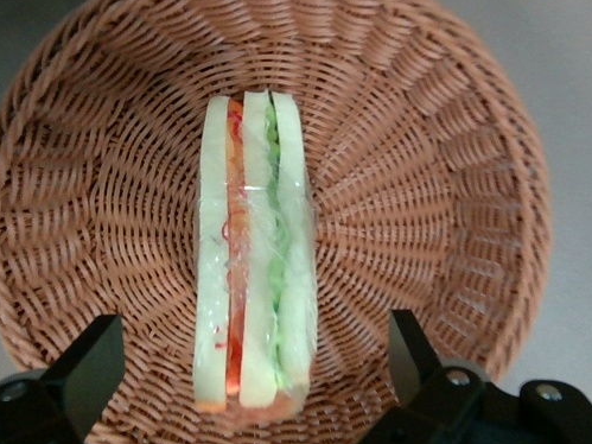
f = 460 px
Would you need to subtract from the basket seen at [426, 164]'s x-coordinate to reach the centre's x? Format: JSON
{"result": "yes"}
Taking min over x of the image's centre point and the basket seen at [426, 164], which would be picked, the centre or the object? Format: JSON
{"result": "the centre"}
